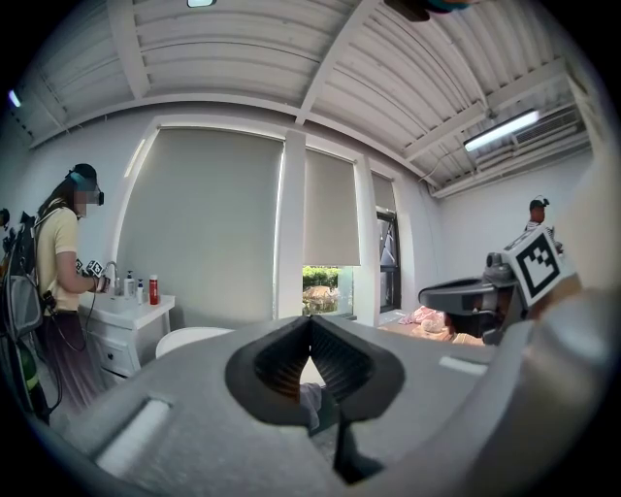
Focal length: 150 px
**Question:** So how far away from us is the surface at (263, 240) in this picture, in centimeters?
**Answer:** In camera coordinates, the surface at (263, 240) has a depth of 129.9 cm.

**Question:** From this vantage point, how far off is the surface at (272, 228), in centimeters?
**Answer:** The distance between the lens and the surface at (272, 228) is 134.7 cm.

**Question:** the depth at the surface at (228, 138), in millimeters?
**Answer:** Looking through the camera, the surface at (228, 138) is about 1269 mm away.

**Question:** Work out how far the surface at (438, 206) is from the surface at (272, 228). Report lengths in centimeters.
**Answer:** distance from the surface at (438, 206) to the surface at (272, 228) is roughly 350.5 cm

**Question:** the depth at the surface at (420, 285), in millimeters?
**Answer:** Measured from the camera, the surface at (420, 285) is 1881 mm away.

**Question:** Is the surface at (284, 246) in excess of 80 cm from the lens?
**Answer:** yes

